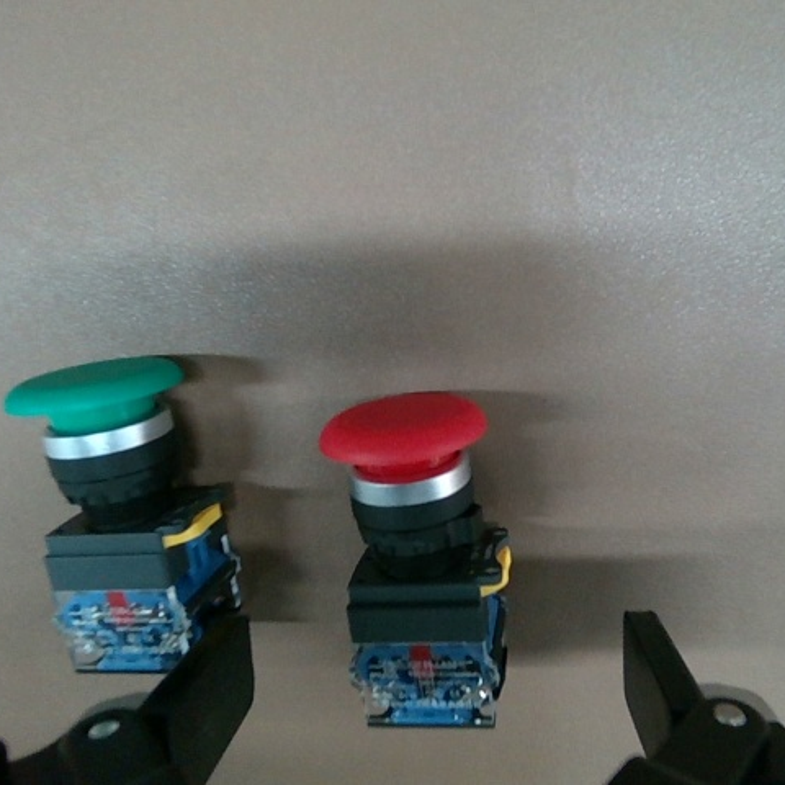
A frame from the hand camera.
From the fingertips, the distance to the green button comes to 9.9 centimetres.
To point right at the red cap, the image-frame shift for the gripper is up.
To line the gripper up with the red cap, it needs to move 0.5 centimetres left.
